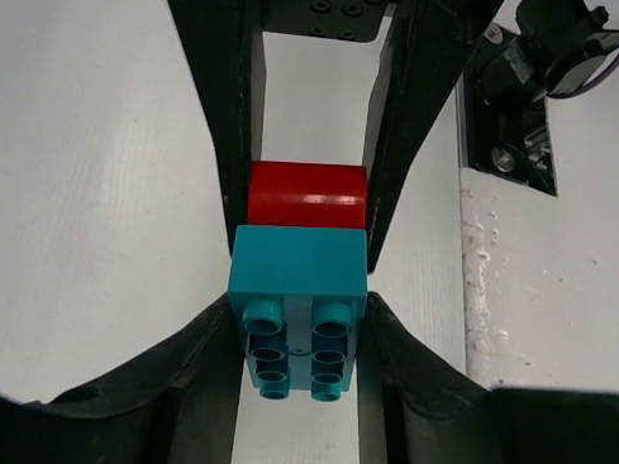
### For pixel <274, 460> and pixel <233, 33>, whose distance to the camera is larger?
pixel <274, 460>

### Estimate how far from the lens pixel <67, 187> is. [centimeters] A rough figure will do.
32cm

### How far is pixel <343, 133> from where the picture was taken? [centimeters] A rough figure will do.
43cm

